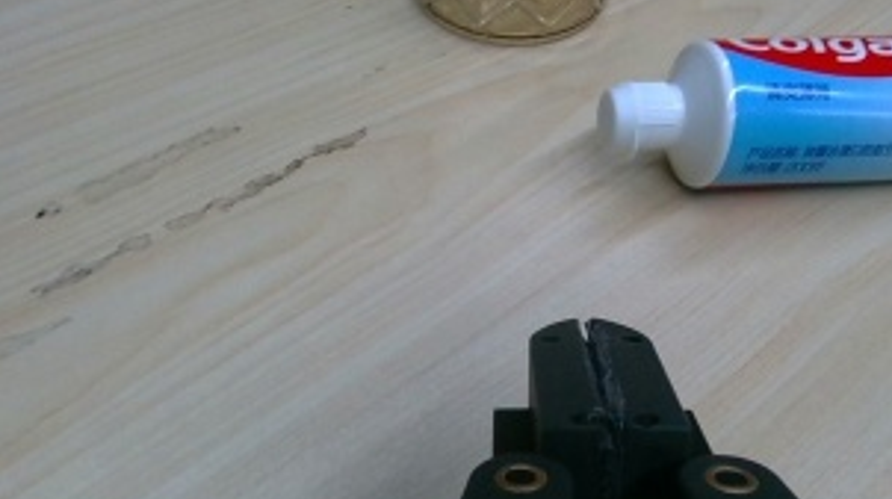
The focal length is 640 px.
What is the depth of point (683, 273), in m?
0.170
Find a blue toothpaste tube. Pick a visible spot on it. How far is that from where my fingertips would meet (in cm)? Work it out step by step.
Where the fingertips would meet: at (583, 373), depth ≈ 11.4 cm
Blue toothpaste tube: at (852, 107), depth ≈ 16.4 cm
Ahead = object depth − fingertip depth = 16.4 − 11.4 = 5.0 cm
Right of the fingertips ≈ 7.4 cm
Down from the fingertips ≈ -6.5 cm
Total distance = √(ahead² + right² + down²) = √(5.0² + 7.4² + (-6.5)²) = 11.0 cm
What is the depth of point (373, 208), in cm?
17.5
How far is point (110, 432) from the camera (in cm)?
14.0
